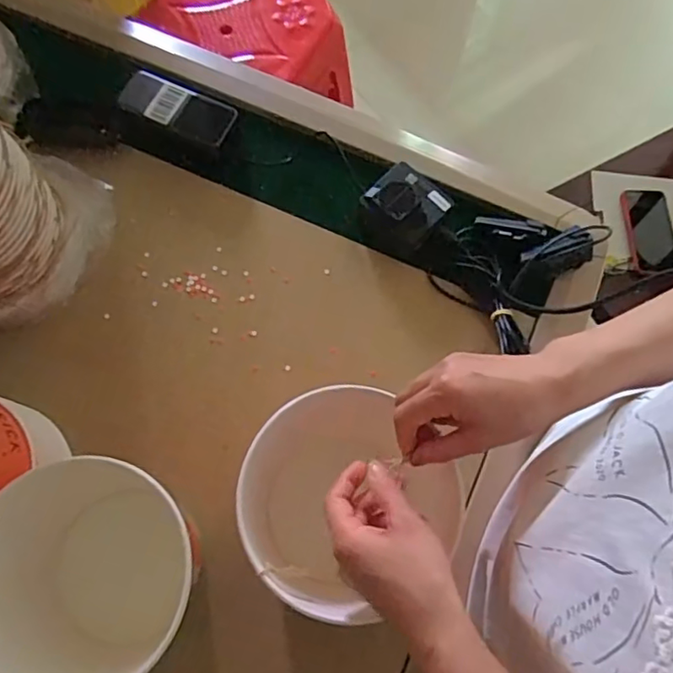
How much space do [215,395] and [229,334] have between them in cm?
6.6

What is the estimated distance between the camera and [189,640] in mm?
504

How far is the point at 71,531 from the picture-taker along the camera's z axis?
1.466 feet

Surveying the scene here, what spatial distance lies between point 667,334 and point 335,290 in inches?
12.94

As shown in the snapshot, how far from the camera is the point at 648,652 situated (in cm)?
23.6

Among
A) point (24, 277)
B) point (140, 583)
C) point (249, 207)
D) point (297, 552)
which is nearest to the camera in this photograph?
point (140, 583)

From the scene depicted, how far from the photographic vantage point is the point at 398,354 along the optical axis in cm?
59.8

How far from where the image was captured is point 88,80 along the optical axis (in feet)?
2.25

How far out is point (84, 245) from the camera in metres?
0.60

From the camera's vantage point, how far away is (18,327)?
1.873ft

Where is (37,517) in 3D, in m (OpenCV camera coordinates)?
(-0.226, 0.137, 0.436)

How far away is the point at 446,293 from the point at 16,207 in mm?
418

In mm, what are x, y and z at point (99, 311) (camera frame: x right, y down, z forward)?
(-244, -26, 593)

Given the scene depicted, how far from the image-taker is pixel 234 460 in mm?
554

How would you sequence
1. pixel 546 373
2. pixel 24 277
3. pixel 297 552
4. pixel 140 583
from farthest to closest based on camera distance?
pixel 24 277 → pixel 297 552 → pixel 140 583 → pixel 546 373

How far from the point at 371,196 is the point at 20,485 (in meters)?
0.41

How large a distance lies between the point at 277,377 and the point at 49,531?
23.9cm

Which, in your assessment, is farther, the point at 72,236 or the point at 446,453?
the point at 72,236

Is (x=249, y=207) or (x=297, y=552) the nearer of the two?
(x=297, y=552)

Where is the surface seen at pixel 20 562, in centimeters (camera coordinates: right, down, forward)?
(-22.7, 16.2, 41.6)

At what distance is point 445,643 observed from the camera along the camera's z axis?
0.32 metres

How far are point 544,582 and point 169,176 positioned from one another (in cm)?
53.2
